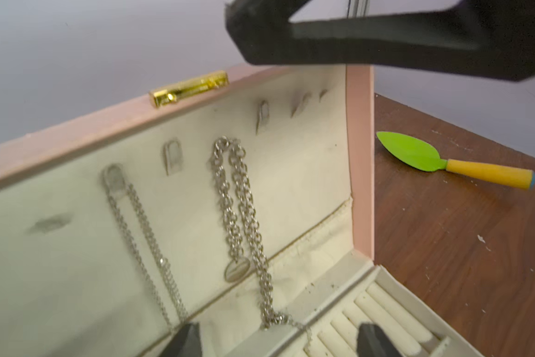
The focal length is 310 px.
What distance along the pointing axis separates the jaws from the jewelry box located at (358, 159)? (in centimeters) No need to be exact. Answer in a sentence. The jewelry box located at (358, 159) lies ahead of the gripper tips, along the gripper axis, by 14 centimeters.
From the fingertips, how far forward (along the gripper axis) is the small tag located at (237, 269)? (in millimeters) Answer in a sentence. In the gripper's forward direction, the gap from the tips to the small tag located at (237, 269) measures 79 millimeters.
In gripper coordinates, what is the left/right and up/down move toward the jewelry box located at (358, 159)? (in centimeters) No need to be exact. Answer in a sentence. The alignment correction needed for the jewelry box located at (358, 159) in the end effector's frame is 6 centimeters right and 3 centimeters down.
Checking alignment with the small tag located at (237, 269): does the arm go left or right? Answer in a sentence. Relative to my fingers, the small tag located at (237, 269) is on my left.
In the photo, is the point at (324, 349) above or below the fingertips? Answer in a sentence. The point at (324, 349) appears below the fingertips in the photo.
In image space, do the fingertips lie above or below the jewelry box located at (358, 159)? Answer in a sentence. In the 2D image, the fingertips are below the jewelry box located at (358, 159).
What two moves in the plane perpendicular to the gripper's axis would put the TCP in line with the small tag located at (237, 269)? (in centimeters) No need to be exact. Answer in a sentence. The alignment correction needed for the small tag located at (237, 269) in the end effector's frame is 2 centimeters left and 7 centimeters down.
